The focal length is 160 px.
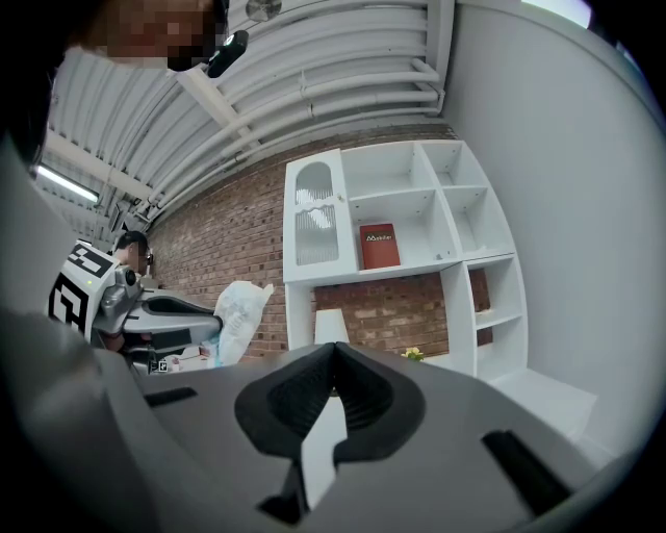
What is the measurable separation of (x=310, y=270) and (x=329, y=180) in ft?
1.417

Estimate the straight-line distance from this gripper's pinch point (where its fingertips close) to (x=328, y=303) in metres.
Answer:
0.822

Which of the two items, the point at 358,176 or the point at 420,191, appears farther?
the point at 358,176

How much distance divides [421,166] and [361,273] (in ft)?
2.111

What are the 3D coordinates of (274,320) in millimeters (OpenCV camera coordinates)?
(-409, 364, 972)

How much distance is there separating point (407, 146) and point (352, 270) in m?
0.749

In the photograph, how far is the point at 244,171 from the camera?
4.718 ft

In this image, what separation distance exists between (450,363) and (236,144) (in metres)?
2.280

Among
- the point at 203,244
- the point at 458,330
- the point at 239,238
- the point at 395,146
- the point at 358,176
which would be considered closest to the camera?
the point at 458,330

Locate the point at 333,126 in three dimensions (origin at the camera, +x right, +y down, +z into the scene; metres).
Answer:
(-0.024, -1.269, 1.169)

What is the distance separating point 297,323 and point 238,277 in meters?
0.759

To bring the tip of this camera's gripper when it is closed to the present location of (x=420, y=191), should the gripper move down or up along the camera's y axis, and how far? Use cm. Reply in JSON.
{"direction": "up", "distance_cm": 38.2}

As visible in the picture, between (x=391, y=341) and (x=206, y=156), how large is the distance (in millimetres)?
2382

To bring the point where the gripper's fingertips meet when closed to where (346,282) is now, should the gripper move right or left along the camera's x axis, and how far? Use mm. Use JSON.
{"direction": "right", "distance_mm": 59}

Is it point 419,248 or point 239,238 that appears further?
point 239,238

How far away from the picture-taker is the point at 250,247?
3.766ft

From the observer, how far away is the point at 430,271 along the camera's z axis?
2.367 feet

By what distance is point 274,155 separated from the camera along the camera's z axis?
1369 millimetres

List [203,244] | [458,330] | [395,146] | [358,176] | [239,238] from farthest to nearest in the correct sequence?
1. [203,244]
2. [239,238]
3. [358,176]
4. [395,146]
5. [458,330]

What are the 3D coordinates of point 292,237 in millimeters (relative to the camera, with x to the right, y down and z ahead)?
(-187, -118, 665)

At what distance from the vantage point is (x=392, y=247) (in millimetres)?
753

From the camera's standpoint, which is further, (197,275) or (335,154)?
(197,275)

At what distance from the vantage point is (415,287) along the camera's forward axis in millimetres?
814

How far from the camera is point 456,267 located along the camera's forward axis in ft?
1.844

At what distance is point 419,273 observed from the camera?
2.469 ft

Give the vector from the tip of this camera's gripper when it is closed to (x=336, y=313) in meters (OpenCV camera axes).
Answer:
(0.009, 0.163, 0.572)

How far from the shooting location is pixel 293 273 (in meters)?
0.631
